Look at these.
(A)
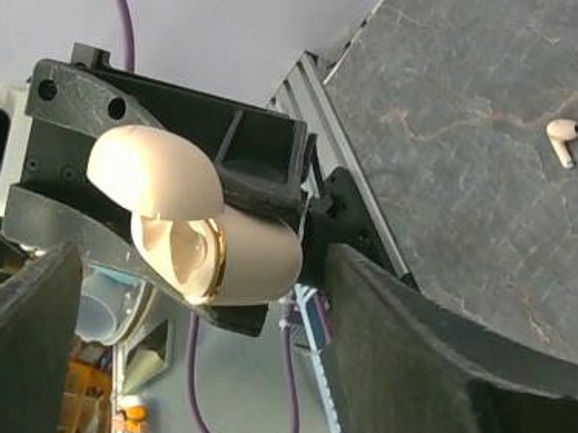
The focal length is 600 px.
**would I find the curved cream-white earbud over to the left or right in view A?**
right

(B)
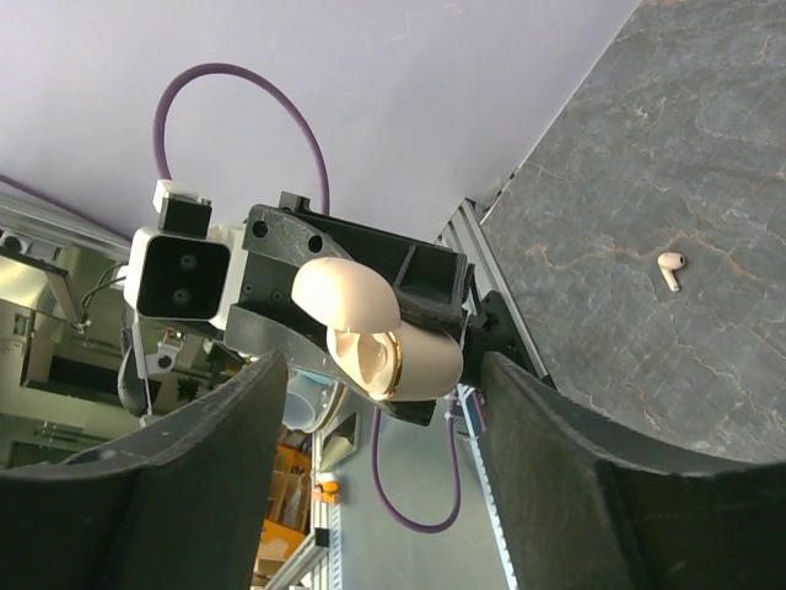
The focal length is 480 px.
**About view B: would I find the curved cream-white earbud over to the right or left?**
right

